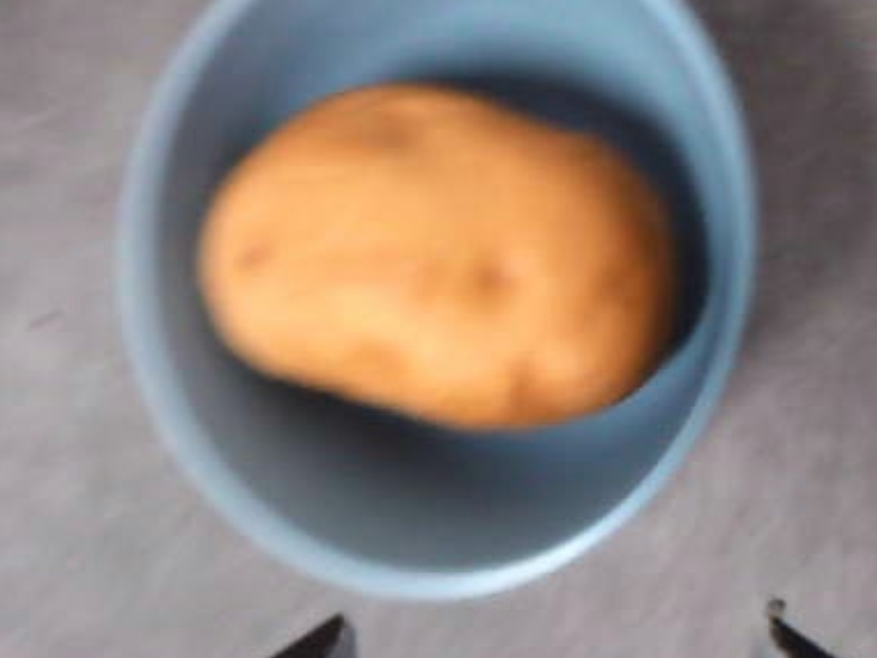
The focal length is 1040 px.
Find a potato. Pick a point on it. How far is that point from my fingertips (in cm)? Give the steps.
Where the fingertips would meet: at (564, 640), depth ≈ 13.4 cm
Potato: at (435, 257), depth ≈ 17.6 cm
Ahead = object depth - fingertip depth = 17.6 - 13.4 = 4.2 cm
Right of the fingertips ≈ -2.2 cm
Down from the fingertips ≈ -5.7 cm
Total distance = sqrt(ahead^2 + right^2 + down^2) = sqrt(4.2^2 + (-2.2)^2 + (-5.7)^2) = 7.4 cm
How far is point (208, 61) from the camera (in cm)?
19.0
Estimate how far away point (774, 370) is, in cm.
21.9
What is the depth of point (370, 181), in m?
0.18
